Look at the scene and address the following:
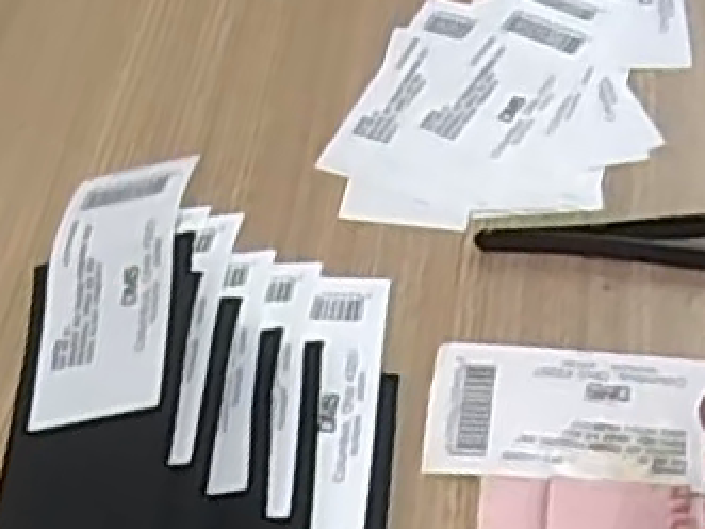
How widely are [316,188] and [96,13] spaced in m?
0.124

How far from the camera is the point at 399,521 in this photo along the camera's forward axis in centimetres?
33.5

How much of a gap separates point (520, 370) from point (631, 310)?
39 mm

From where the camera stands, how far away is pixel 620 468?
0.335 metres

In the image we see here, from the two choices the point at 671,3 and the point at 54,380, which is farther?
the point at 671,3

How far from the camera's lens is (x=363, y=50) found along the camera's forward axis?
17.33 inches

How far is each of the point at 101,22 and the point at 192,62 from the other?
4.4 cm

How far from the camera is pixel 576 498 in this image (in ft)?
1.070

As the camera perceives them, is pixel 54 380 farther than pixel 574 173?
No

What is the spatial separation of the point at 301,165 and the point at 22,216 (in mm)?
88

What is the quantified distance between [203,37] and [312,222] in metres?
0.096

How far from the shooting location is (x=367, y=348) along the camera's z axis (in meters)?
0.363

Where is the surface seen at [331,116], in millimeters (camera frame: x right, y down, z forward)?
(-7, -48, 422)

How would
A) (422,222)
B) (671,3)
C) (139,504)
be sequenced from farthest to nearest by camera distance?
(671,3) → (422,222) → (139,504)

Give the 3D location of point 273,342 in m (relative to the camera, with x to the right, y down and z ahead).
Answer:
(-0.022, 0.021, 0.362)

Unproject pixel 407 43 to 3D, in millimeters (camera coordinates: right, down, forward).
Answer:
(19, -75, 437)

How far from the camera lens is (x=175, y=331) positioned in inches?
13.68

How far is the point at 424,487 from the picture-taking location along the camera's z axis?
339 mm

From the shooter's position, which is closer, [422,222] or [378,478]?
[378,478]

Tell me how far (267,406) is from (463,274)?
0.071 m

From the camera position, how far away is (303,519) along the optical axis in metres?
0.331

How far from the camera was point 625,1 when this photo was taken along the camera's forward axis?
0.440 metres

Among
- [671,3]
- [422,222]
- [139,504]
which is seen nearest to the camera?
[139,504]
